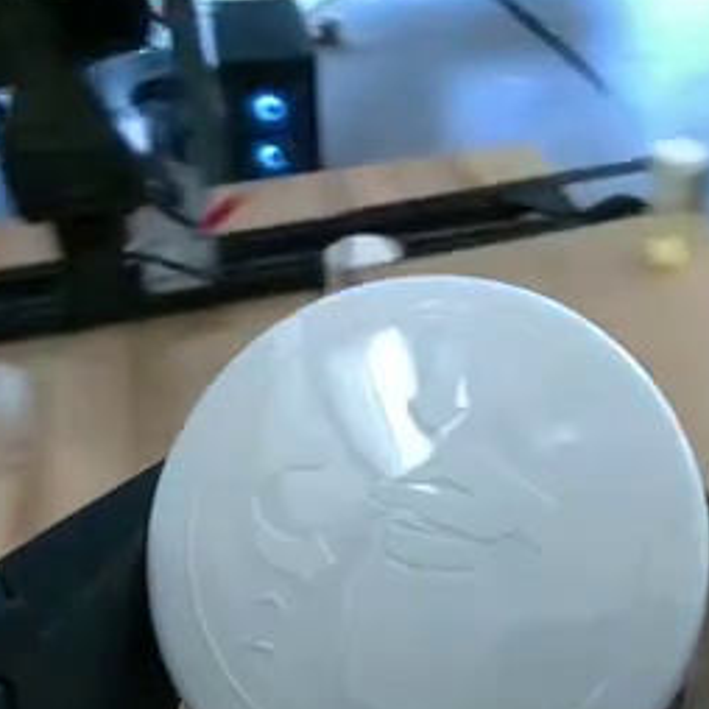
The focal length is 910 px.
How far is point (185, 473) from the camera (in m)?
0.085
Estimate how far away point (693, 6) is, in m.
3.476
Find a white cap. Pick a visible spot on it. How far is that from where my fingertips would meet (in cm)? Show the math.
Where the fingertips would meet: at (491, 497), depth ≈ 10.9 cm
White cap: at (428, 537), depth ≈ 7.9 cm
Forward = object depth − fingertip depth = 7.9 − 10.9 = -3.0 cm
Right of the fingertips ≈ -0.8 cm
Down from the fingertips ≈ -0.2 cm
Total distance = √(forward² + right² + down²) = √((-3.0)² + (-0.8)² + (-0.2)²) = 3.1 cm
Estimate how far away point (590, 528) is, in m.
0.079
